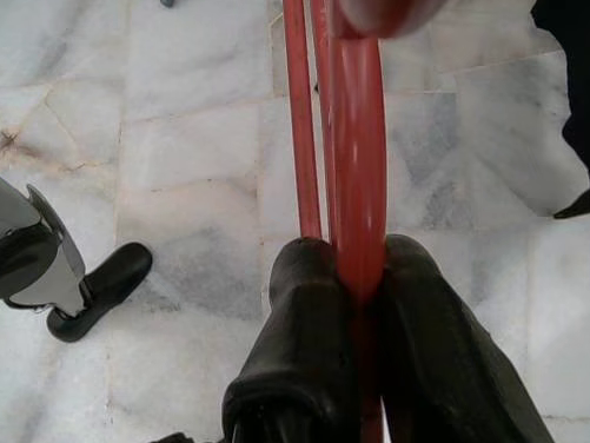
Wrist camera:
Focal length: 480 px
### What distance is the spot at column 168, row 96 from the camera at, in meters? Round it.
0.90

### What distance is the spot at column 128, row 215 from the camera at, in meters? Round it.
0.83

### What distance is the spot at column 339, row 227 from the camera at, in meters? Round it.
0.07

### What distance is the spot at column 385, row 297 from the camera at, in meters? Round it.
0.07

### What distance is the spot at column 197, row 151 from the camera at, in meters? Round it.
0.86

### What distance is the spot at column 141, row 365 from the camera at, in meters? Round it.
0.75

